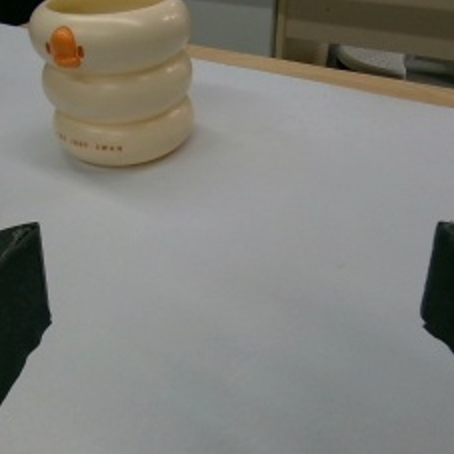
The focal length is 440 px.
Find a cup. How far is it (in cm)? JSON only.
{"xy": [115, 73], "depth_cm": 25.9}
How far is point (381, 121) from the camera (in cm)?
34.4
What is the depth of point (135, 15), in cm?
24.9
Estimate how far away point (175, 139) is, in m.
0.302
